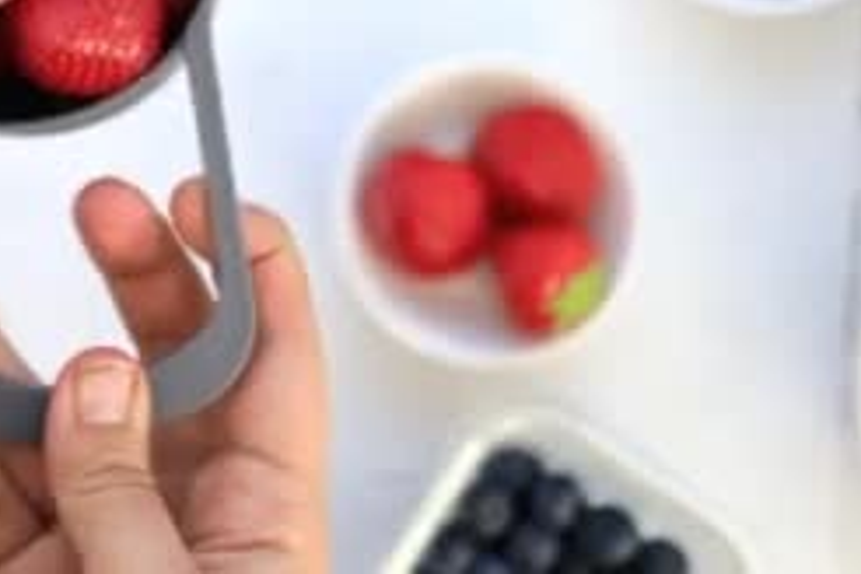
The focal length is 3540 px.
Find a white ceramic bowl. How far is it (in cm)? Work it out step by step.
Location: (474, 292)
Endpoints: (467, 369), (470, 61)
Apparent size = √((470 - 467)² + (369 - 61)²) = 308 px
Real size ≈ 8.1 cm
Depth = focal length · real size / apparent size = 3540 · 8.1 / 308 = 93.1 cm
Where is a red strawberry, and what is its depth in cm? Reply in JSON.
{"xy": [85, 15], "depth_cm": 75.3}
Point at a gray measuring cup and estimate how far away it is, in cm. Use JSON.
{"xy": [22, 106], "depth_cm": 77.9}
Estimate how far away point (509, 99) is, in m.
0.93
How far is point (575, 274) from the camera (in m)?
0.90
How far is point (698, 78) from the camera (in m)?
0.94
